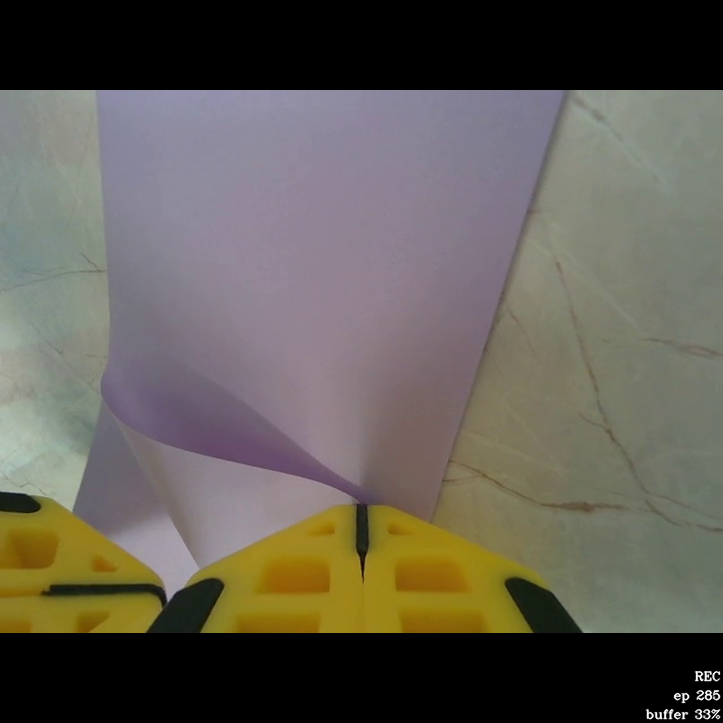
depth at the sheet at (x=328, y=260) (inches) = 3.3
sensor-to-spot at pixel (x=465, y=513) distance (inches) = 3.4
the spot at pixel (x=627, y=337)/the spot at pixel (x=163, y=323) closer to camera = spot at pixel (x=627, y=337)
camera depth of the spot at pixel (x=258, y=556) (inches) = 2.7
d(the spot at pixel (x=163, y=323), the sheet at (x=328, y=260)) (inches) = 2.1
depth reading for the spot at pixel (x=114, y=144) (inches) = 4.0
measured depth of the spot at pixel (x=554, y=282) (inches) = 2.6
